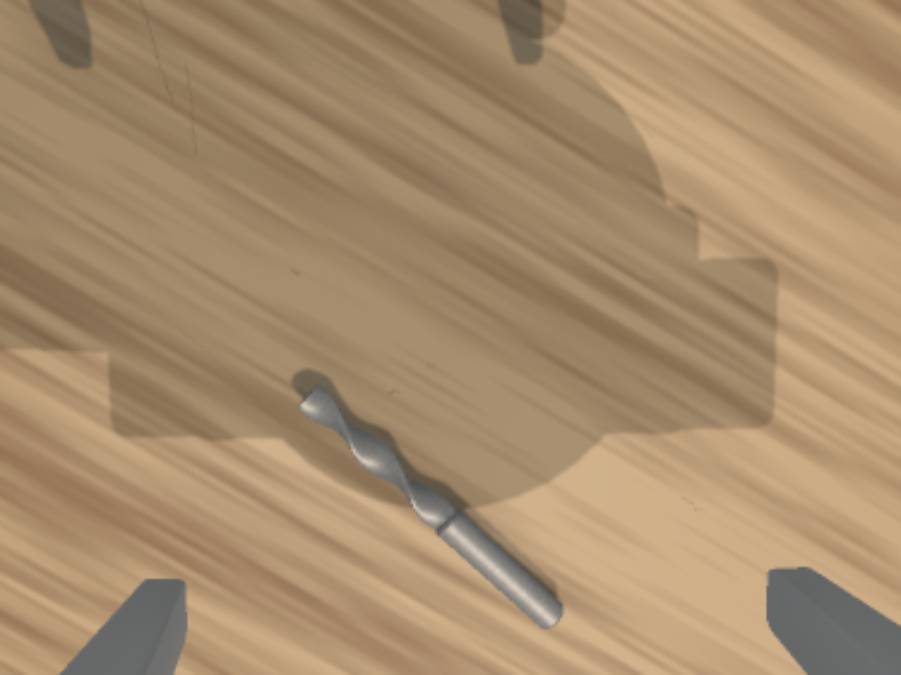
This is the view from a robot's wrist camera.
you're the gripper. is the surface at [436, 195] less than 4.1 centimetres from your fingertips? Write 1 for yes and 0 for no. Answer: 0
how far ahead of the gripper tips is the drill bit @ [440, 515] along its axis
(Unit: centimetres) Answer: 7.2 centimetres along the approach axis.
